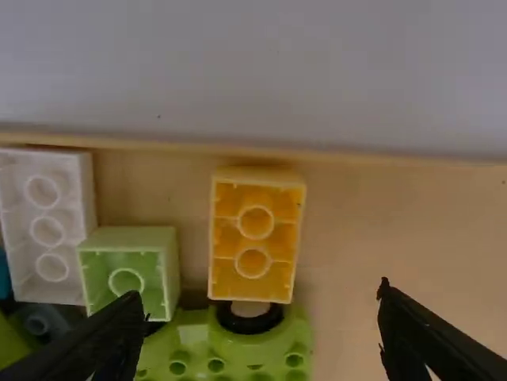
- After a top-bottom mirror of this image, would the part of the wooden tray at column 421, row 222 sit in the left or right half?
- Right.
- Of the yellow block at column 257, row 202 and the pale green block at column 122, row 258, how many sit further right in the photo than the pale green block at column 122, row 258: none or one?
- One.
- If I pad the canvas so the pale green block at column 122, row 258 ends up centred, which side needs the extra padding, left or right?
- Left.
